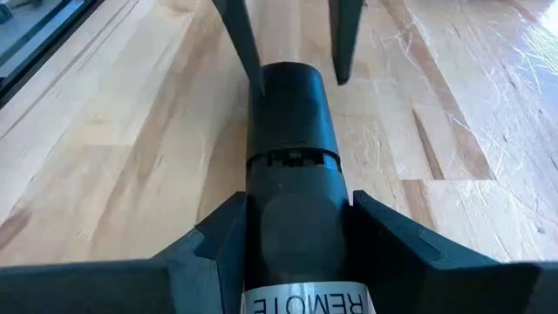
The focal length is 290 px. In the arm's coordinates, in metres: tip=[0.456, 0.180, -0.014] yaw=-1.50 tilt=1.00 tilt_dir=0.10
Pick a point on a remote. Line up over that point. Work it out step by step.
Remote: pixel (292, 131)
Spot straight below the gripper: (306, 205)
Offset right in the picture ≈ -0.004 m
Offset up in the picture ≈ 0.027 m
Picture right, in the arm's axes = (cos(yaw), sin(yaw)) = (cos(-1.50), sin(-1.50)) = (0.071, -0.997)
Picture up, in the arm's axes = (-sin(yaw), cos(yaw)) = (0.997, 0.071)
Move = offset right * picture right + offset up * picture up = -0.004 * (0.071, -0.997) + 0.027 * (0.997, 0.071) = (0.027, 0.006) m
Goal = tip + move = (0.456, 0.180) + (0.027, 0.006) = (0.483, 0.186) m
Length of the move = sqrt(0.027^2 + 0.006^2) = 0.028 m
Already lined up (within 0.02 m)? 0.028 >= 0.02, so no
